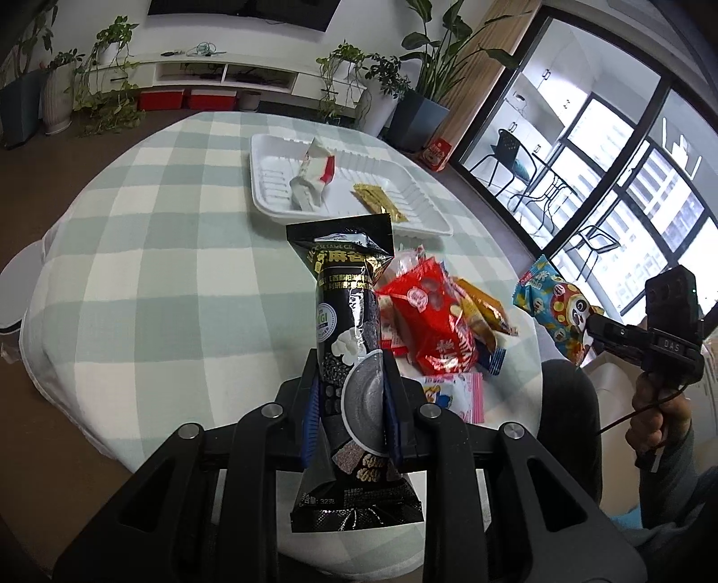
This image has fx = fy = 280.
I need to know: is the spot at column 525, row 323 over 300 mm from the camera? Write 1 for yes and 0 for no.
1
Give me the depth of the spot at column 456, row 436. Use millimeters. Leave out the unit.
62
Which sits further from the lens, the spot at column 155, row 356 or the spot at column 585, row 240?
spot at column 585, row 240
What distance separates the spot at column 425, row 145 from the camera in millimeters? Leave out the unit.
2362
